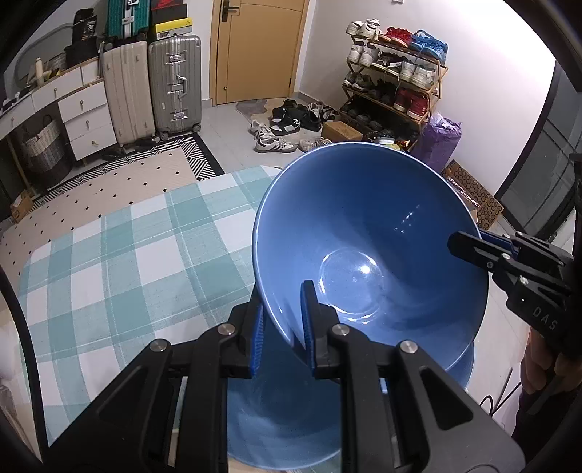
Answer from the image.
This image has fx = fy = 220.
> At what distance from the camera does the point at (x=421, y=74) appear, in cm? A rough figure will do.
100
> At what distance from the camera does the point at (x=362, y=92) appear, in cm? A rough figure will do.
147
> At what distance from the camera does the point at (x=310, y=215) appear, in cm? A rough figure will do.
18
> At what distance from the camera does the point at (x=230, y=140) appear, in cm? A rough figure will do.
157
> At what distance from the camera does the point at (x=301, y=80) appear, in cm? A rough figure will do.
235
